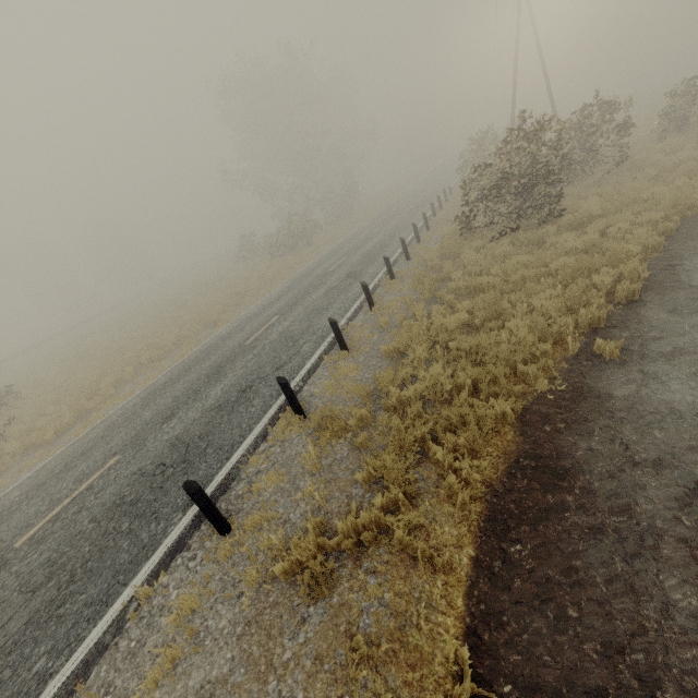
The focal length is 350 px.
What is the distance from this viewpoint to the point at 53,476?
8648 mm

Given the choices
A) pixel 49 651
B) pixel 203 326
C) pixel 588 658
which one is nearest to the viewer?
pixel 588 658

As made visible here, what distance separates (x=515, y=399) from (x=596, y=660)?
11.4 ft

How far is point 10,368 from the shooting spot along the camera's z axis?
31484 millimetres

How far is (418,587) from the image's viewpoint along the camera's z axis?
3.79 metres

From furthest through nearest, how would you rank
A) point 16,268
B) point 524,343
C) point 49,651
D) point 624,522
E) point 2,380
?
point 16,268, point 2,380, point 524,343, point 49,651, point 624,522

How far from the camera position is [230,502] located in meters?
5.84

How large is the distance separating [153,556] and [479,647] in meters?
4.57

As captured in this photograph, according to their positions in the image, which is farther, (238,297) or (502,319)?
(238,297)

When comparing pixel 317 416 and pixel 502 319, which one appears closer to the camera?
pixel 317 416

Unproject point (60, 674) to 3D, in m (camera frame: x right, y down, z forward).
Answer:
(-3.38, 3.82, 4.09)

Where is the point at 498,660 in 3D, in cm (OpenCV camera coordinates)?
(134, 279, 313)

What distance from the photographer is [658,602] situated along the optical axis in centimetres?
311

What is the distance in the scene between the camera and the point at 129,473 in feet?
24.1

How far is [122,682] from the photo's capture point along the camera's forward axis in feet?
12.9

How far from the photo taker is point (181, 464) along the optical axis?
703 cm

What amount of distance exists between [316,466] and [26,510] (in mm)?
6893

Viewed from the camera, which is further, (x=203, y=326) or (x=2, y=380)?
(x=2, y=380)

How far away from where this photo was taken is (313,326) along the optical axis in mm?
11461

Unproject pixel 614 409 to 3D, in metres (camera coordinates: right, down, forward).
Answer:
(3.81, 0.87, 5.01)
